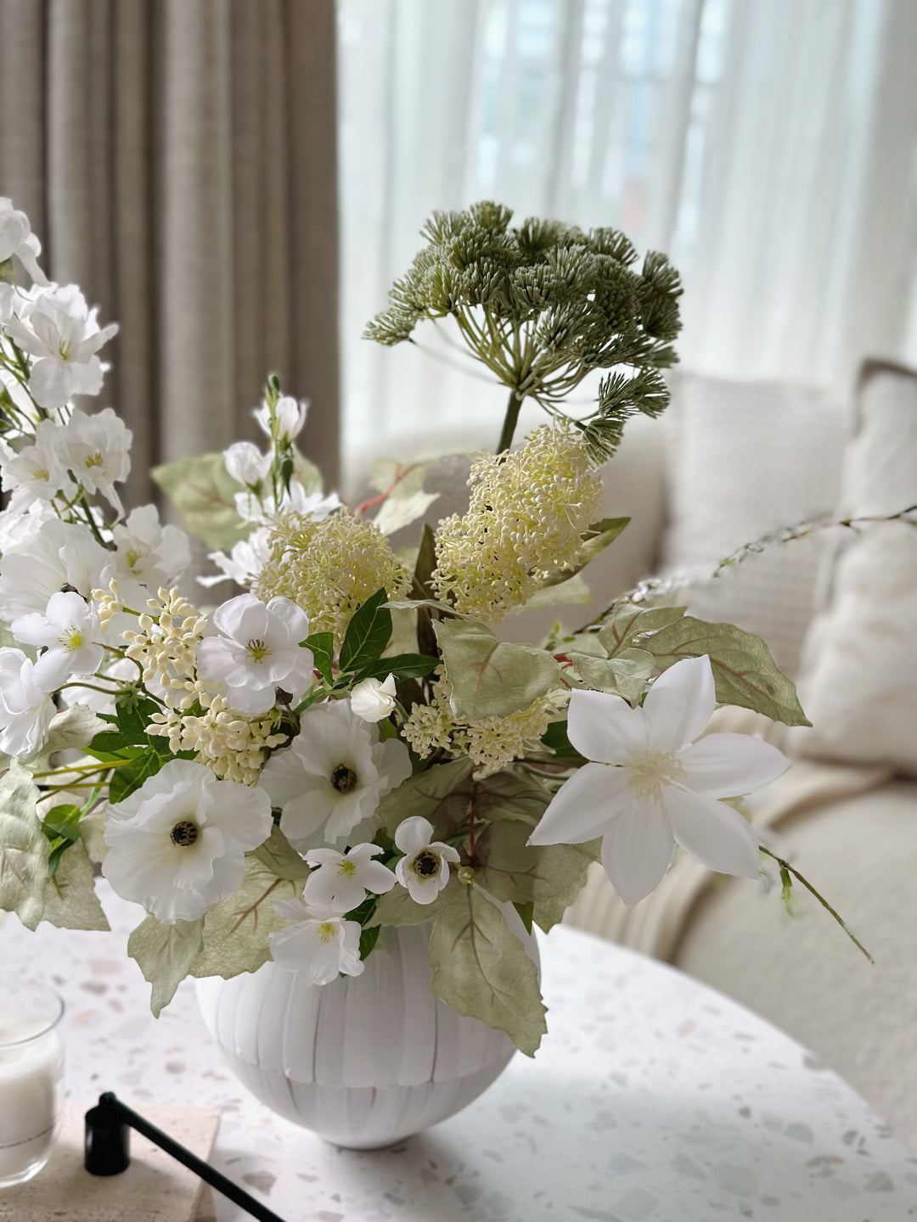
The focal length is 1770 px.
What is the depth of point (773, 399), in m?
2.534
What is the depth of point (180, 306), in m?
2.250
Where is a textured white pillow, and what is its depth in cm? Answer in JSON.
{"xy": [751, 500], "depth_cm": 241.7}
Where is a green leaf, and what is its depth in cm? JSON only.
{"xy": [486, 969], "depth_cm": 95.5}
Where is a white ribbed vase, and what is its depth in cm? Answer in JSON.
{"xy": [356, 1043], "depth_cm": 104.7}
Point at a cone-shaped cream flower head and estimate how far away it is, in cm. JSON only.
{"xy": [519, 524], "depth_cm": 93.4}
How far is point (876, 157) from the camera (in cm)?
305.3
